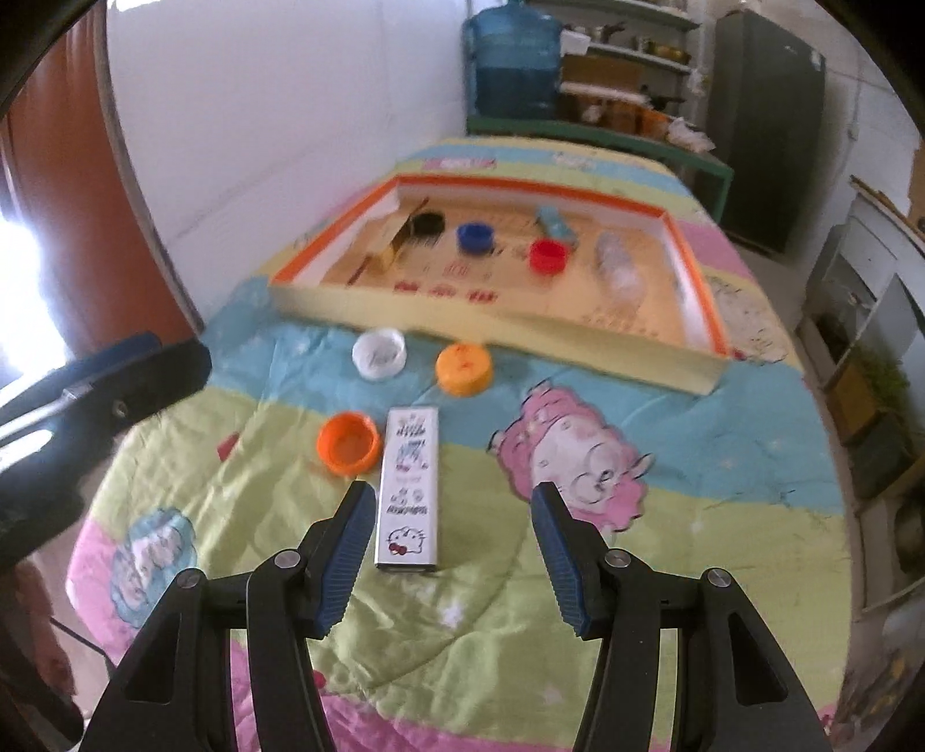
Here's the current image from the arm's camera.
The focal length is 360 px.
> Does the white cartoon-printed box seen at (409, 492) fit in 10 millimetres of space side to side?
no
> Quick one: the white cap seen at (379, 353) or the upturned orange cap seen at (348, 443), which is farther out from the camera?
the white cap
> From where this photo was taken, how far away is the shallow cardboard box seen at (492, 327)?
roughly 192 millimetres
